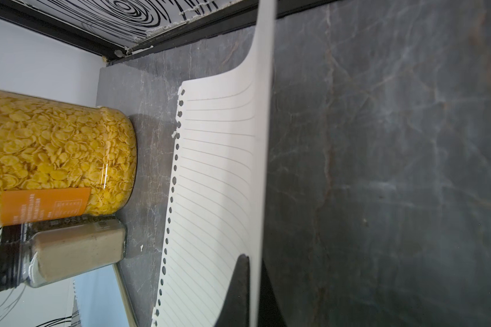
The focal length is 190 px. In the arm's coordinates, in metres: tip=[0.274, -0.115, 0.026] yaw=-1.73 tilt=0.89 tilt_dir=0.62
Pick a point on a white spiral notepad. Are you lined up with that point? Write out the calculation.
White spiral notepad: pixel (214, 222)
Where the gripper would land, going straight down: (272, 253)
Gap right in the image ≈ -0.050 m
Gap up in the image ≈ 0.009 m
Image right, in the arm's axes = (cos(yaw), sin(yaw)) = (cos(-1.73), sin(-1.73)) = (-0.159, -0.987)
Image up, in the arm's axes = (-sin(yaw), cos(yaw)) = (0.987, -0.159)
Move = gap right × image right + gap up × image up = -0.050 × (-0.159, -0.987) + 0.009 × (0.987, -0.159) = (0.017, 0.048) m
New position = tip + move = (0.274, -0.115) + (0.017, 0.048) = (0.291, -0.067) m
Distance to move = √(0.017² + 0.048²) = 0.051 m
Lined up (within 0.02 m)? 0.051 ≥ 0.02, so no
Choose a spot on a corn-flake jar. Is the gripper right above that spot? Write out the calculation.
Corn-flake jar: pixel (50, 144)
Where the gripper would land, going straight down: (272, 253)
Gap right in the image ≈ -0.200 m
Gap up in the image ≈ 0.068 m
Image right, in the arm's axes = (cos(yaw), sin(yaw)) = (cos(-1.73), sin(-1.73)) = (-0.159, -0.987)
Image up, in the arm's axes = (-sin(yaw), cos(yaw)) = (0.987, -0.159)
Move = gap right × image right + gap up × image up = -0.200 × (-0.159, -0.987) + 0.068 × (0.987, -0.159) = (0.099, 0.187) m
New position = tip + move = (0.274, -0.115) + (0.099, 0.187) = (0.373, 0.072) m
Distance to move = √(0.099² + 0.187²) = 0.212 m
Lined up (within 0.02 m)? 0.212 ≥ 0.02, so no
